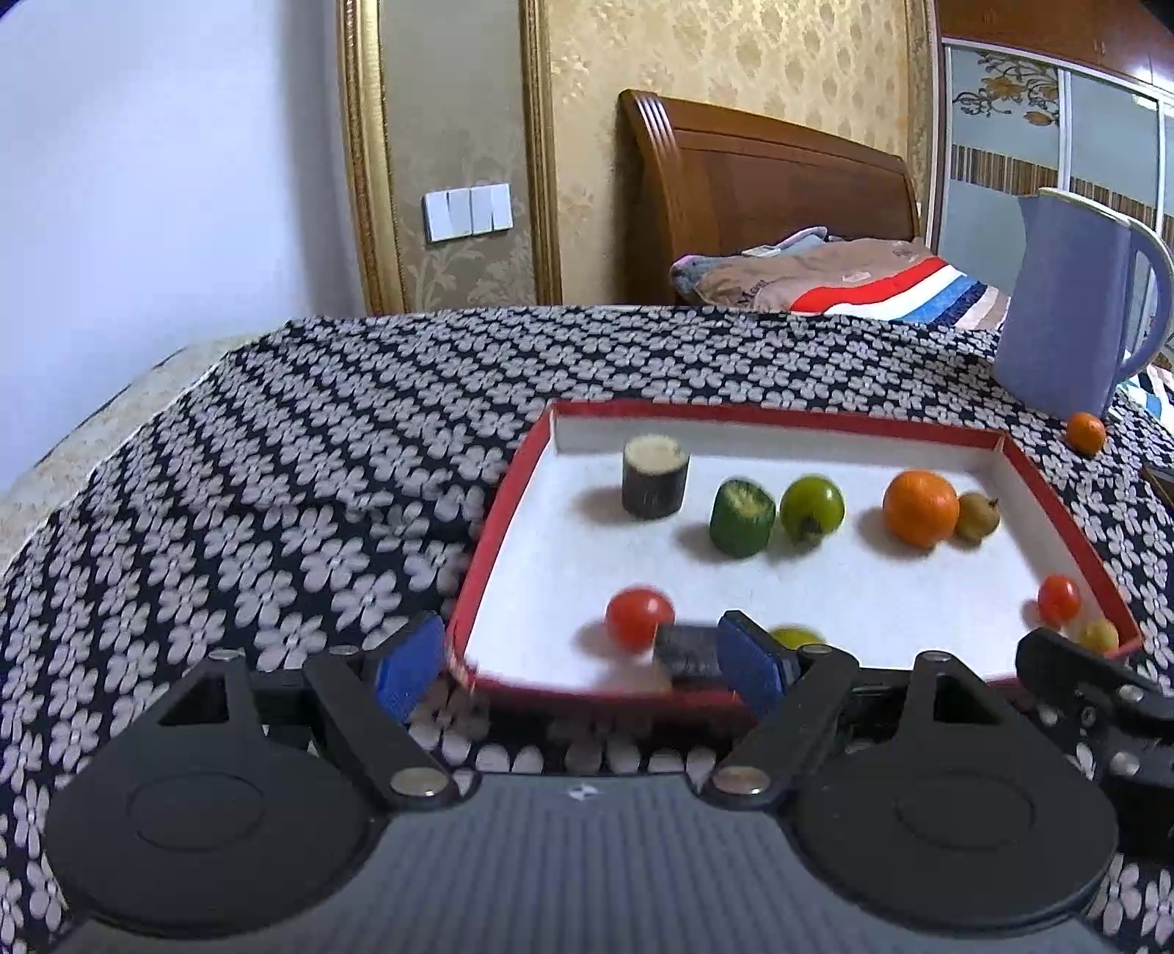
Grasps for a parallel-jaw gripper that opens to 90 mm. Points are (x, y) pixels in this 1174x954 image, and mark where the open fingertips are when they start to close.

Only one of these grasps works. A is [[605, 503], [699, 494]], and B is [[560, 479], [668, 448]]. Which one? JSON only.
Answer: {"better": "A", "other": "misses"}

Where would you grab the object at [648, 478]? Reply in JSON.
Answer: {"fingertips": [[602, 494], [705, 500]]}

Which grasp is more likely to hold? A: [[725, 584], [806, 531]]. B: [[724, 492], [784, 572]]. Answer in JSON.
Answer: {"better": "B", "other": "slips"}

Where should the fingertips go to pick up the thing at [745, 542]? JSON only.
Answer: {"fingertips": [[690, 523], [790, 542]]}

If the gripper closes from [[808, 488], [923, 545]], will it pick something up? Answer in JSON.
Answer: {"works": false, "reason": "finger_hits_object"}

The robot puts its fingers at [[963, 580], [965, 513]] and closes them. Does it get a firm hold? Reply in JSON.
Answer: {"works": false, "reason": "slips"}

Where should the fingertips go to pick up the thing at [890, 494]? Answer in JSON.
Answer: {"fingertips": [[862, 494], [971, 554]]}

